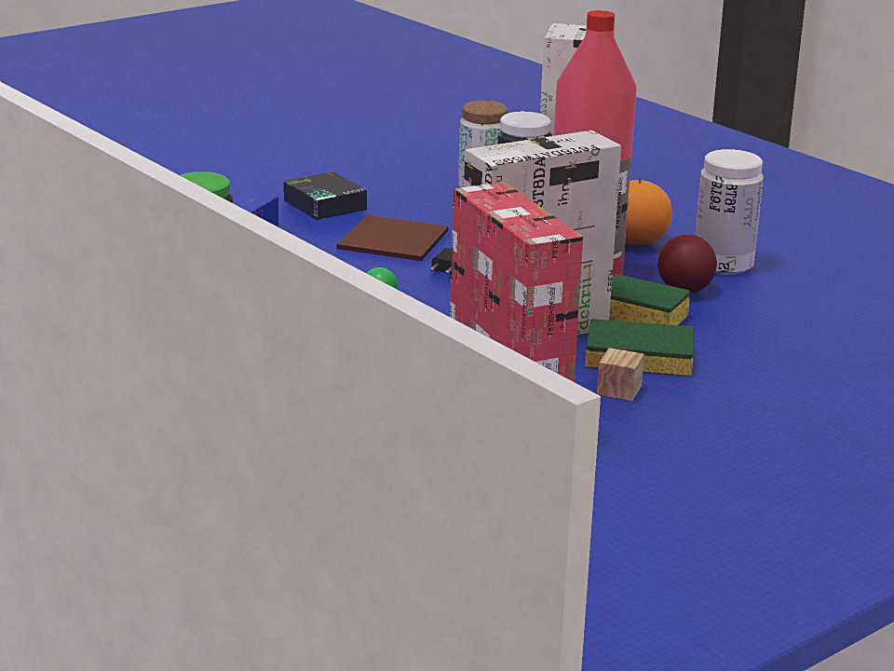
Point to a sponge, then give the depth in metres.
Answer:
[647, 301], 1.856 metres

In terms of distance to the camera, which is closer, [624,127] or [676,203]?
[624,127]

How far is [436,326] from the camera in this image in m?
1.147

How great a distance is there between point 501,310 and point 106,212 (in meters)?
0.374

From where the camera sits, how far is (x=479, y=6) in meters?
5.101

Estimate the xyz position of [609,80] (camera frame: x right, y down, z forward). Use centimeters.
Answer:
(17.5, -27.4, 185.5)

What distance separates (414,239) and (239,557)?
0.708 m

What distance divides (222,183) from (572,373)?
47.3 centimetres

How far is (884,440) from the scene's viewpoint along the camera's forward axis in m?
1.645

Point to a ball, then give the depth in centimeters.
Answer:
(687,263), 191.9 centimeters

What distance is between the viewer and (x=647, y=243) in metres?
2.071

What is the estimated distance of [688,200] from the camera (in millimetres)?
2240

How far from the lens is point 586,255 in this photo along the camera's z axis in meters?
1.808

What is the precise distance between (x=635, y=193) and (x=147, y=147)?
72.4 centimetres

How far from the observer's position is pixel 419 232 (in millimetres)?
2094

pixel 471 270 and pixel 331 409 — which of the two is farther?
pixel 471 270

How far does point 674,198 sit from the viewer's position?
2245 mm

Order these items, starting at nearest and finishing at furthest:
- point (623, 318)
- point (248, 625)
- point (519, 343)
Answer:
point (248, 625) → point (519, 343) → point (623, 318)

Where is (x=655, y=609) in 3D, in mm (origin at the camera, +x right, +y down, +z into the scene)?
(166, 218, 1373)
